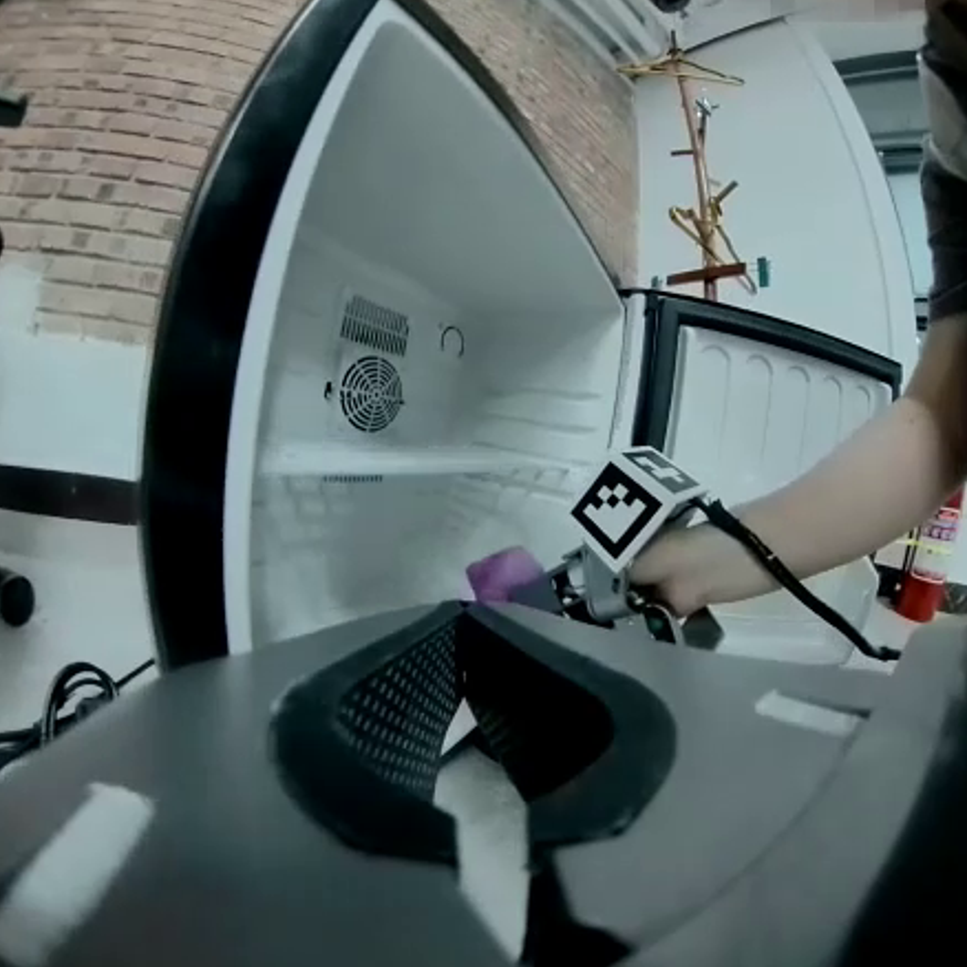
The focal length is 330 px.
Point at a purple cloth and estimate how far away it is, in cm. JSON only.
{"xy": [504, 572], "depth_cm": 34.1}
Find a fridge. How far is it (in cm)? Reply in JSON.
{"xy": [402, 356], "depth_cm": 38.3}
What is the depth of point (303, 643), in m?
0.08
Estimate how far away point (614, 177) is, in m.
1.24
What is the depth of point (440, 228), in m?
0.26
